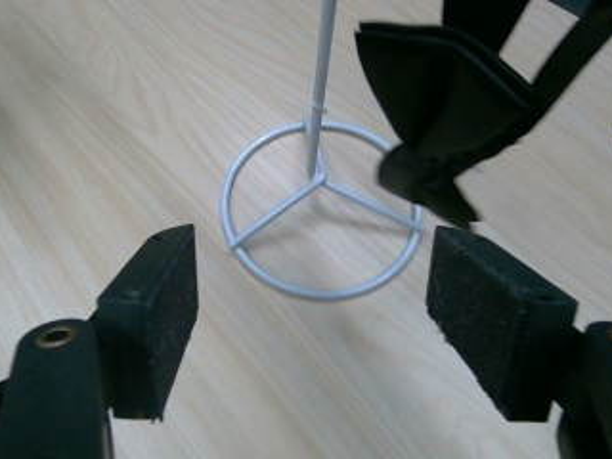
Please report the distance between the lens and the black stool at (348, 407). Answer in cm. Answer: Can't see any black stool
Can you see the black cloth bow? (yes/no) Answer: Yes
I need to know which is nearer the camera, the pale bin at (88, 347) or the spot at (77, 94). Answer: Can't see any pale bin
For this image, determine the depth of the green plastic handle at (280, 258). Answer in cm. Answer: No green plastic handle in this image
